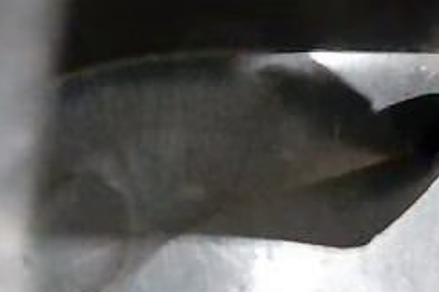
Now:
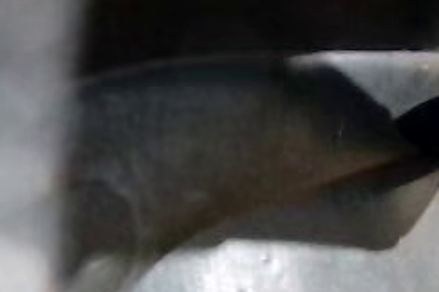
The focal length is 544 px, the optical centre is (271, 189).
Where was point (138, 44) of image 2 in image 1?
on the gripper
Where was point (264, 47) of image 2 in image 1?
on the gripper
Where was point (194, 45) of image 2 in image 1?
on the gripper
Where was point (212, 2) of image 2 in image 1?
on the gripper
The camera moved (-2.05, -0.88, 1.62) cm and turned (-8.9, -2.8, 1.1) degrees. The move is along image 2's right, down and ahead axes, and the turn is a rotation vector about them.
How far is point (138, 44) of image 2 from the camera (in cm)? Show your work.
Match in image 1: it moves with the camera, so can't triangulate
Estimated depth: about 9.2 cm
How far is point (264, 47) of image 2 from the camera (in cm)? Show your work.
Match in image 1: it moves with the camera, so can't triangulate
Estimated depth: about 10.4 cm
